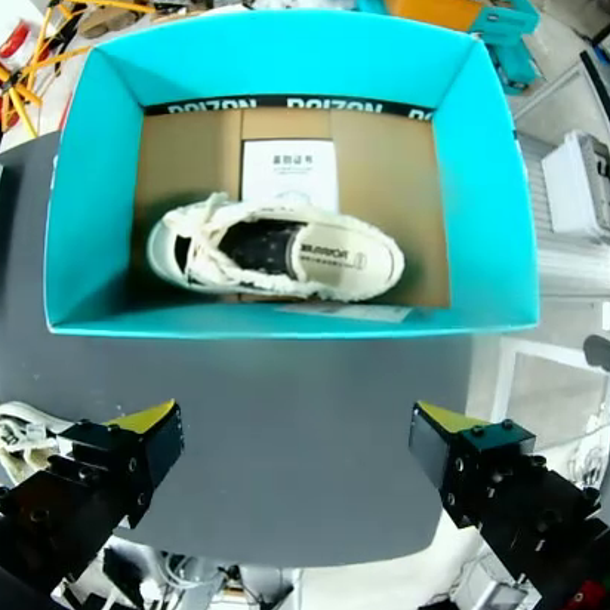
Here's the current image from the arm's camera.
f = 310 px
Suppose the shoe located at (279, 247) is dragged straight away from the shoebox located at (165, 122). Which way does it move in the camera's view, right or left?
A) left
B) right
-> B
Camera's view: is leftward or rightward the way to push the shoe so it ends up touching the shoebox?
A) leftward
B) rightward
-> A
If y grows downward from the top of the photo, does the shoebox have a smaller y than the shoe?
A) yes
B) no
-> A
